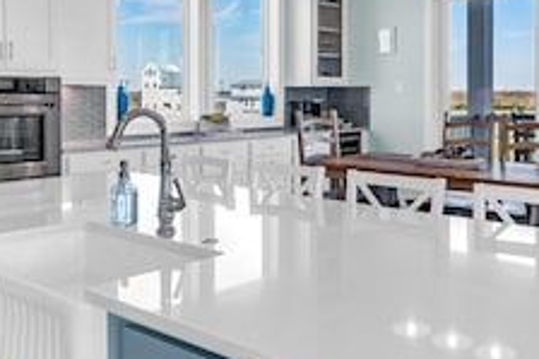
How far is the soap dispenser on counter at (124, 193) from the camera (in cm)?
203.3
